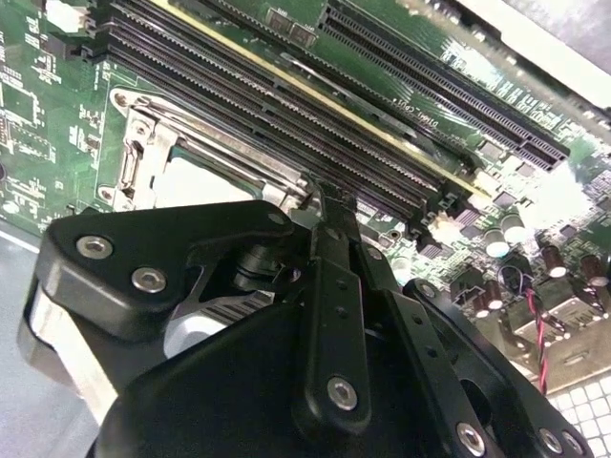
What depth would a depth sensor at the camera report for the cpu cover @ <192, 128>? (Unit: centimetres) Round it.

Roughly 15 centimetres from the viewpoint.

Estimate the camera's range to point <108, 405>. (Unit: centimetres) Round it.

Point <108, 405> sits about 6 centimetres away.

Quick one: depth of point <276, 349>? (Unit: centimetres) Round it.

7 centimetres from the camera.

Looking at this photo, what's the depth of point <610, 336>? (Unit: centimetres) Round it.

Its depth is about 14 centimetres.

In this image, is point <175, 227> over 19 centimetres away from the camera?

no

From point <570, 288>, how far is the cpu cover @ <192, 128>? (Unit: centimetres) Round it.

Roughly 16 centimetres in a straight line.

